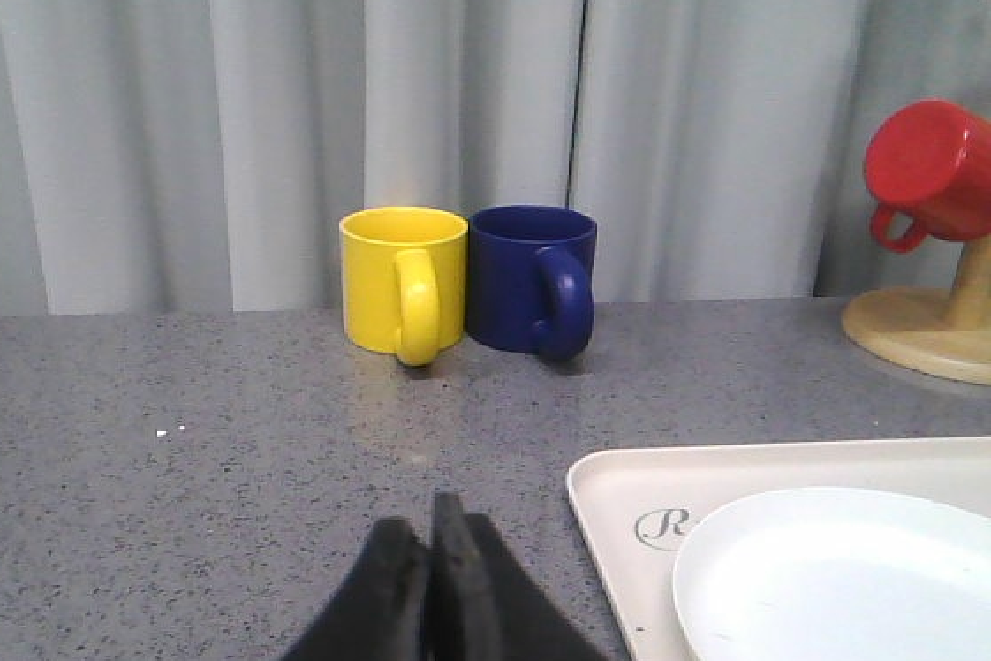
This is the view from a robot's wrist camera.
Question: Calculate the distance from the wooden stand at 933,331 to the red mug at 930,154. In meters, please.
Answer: 0.154 meters

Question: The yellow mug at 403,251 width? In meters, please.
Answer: 0.084 meters

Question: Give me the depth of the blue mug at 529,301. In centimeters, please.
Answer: 58.4 centimeters

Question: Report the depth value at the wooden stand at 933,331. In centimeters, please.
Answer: 61.3 centimeters

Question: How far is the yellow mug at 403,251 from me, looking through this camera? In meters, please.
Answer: 0.564 meters

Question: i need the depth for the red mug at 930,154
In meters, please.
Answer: 0.511 meters

